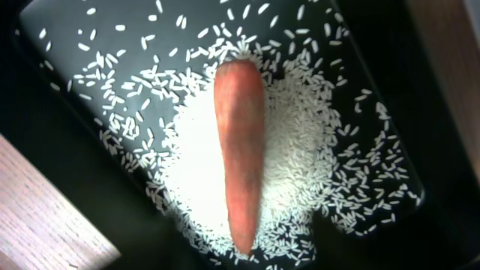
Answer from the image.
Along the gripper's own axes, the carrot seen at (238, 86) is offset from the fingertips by 0.1 cm to the left, 3.8 cm up and 5.8 cm forward.
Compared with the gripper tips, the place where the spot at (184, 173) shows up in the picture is higher.
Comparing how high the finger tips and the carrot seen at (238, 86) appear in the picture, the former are lower.
